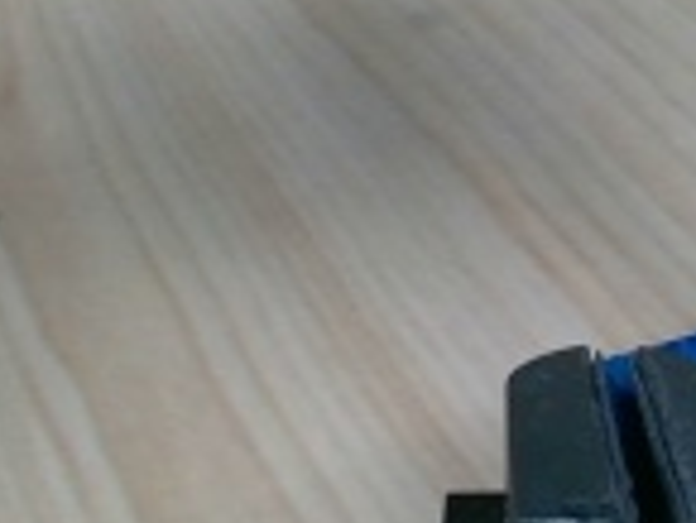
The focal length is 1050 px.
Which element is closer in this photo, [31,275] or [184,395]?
[184,395]

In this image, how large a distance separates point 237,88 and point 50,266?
0.05 metres

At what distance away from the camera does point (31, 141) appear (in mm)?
195

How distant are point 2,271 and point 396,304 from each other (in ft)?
0.21

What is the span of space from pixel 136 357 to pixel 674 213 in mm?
83

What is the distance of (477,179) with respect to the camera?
168mm

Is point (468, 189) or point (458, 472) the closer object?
point (458, 472)

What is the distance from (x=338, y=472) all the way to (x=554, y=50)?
0.287 feet

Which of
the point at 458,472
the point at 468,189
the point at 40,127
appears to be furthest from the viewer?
the point at 40,127

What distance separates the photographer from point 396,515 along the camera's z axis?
134mm

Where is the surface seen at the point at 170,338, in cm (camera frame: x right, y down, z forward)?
(-2.5, 1.2, 16.1)

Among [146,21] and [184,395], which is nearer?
[184,395]

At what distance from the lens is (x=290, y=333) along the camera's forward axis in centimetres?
15.6

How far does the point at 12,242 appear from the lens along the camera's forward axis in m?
0.18

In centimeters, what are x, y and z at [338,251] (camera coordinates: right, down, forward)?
(-0.1, -0.1, 16.4)

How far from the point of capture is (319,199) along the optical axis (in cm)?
17.2

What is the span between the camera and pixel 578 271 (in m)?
0.15

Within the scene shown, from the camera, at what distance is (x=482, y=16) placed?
0.634ft

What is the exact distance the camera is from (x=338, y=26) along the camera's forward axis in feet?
0.65

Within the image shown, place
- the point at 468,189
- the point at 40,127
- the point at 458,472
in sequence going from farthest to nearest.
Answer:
the point at 40,127 > the point at 468,189 > the point at 458,472

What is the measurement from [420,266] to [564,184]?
2.7 centimetres

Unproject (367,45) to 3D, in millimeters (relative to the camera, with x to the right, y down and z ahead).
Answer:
(4, -38, 194)

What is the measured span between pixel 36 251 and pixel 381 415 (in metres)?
0.07
